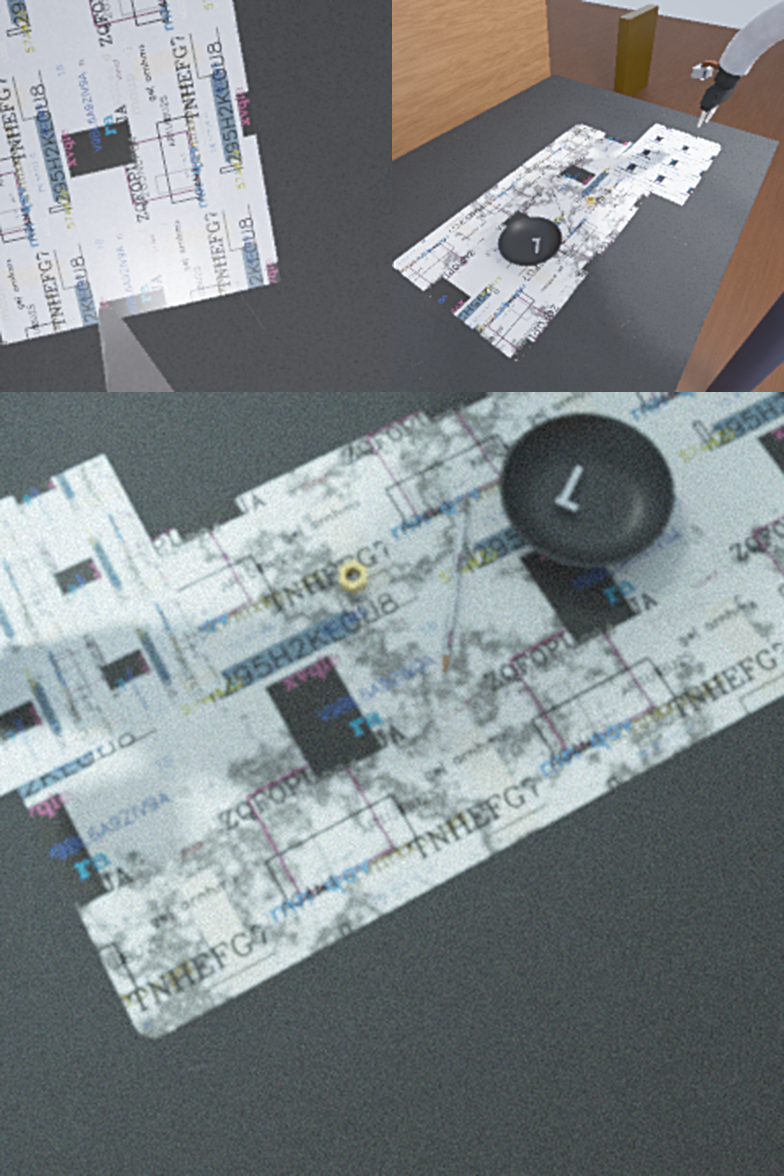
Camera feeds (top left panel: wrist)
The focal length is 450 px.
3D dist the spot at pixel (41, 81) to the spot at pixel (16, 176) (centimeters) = 4.5
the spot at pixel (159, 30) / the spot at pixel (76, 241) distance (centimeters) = 10.4
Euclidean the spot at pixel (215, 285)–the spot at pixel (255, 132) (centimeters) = 7.5
